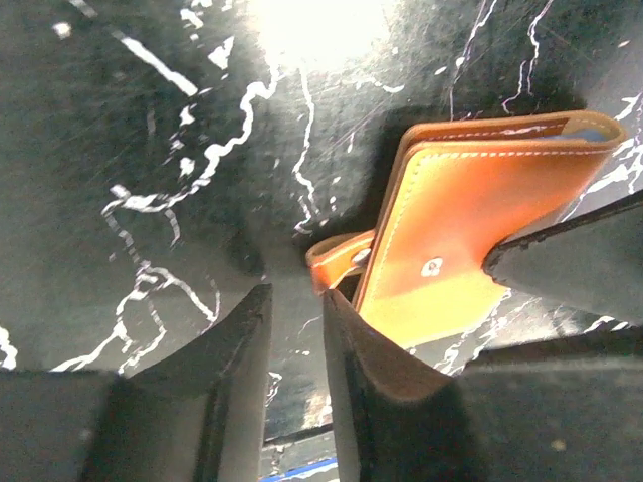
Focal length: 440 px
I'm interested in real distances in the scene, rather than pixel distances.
Q1. What's the as-the-crow-flies distance from pixel (x=297, y=197) to pixel (x=105, y=160)?
A1. ~5.2 cm

Q2. Find the distance between pixel (x=327, y=288) and the camera.
A2. ~14.9 cm

Q3. How far back from the lens is pixel (x=512, y=339)?
A3. ~28.1 cm

Q4. Give the depth of pixel (x=105, y=160) relative to the camera.
A4. ~9.9 cm

Q5. So how far away from us is pixel (x=561, y=272) in this picture?
A5. ~15.6 cm

Q6. camera to pixel (x=335, y=270) distance pls
A6. ~14.5 cm

Q7. How far into the scene is pixel (x=297, y=197), counting from the camera?
A7. ~12.8 cm

